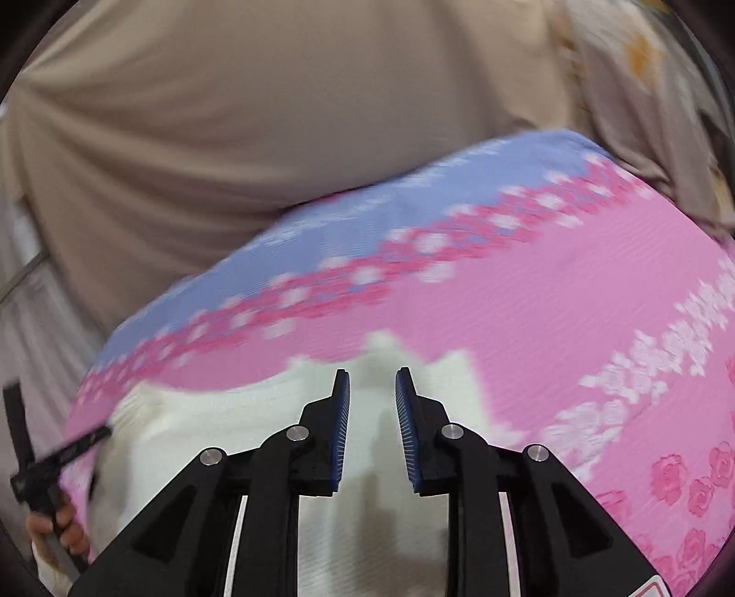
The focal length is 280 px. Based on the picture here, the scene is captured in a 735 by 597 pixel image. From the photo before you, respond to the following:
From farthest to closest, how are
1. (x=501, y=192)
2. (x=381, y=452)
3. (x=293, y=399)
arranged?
(x=501, y=192) → (x=293, y=399) → (x=381, y=452)

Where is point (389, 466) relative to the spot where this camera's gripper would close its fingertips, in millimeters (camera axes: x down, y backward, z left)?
(68, -40, -13)

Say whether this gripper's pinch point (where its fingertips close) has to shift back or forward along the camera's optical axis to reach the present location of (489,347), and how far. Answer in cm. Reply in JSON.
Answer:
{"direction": "forward", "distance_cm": 9.6}

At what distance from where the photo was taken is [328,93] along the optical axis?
1.350ft

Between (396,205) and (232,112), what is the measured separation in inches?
14.47

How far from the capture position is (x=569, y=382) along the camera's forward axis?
0.567 ft

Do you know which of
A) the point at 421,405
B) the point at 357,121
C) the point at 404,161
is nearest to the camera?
the point at 421,405

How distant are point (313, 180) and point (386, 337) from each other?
415 millimetres

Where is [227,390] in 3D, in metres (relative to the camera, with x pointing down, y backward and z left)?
(0.095, -0.299, 0.166)

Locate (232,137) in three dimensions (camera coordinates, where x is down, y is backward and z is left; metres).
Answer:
(-0.334, -0.438, 0.263)

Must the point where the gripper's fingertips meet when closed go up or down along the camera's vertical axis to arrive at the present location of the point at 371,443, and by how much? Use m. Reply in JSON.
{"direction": "down", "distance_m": 0.058}

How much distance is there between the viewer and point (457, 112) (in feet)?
1.454

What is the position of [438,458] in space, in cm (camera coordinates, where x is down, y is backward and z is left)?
(4.2, -7.1, -2.0)

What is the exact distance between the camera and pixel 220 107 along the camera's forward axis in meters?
0.388

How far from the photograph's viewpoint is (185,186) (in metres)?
0.493

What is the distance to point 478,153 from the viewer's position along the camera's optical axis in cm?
44.4

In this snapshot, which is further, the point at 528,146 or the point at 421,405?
the point at 528,146

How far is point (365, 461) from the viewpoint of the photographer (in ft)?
0.581

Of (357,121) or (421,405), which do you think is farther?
(357,121)

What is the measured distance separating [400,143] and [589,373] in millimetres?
507

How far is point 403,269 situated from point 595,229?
0.861 feet

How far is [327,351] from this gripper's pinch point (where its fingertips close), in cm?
16.7

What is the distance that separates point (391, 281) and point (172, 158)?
0.534 meters

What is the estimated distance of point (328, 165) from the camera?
0.517 metres

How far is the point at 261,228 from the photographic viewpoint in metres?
0.660

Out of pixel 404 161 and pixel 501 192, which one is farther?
pixel 404 161

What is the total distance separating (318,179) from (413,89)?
0.878ft
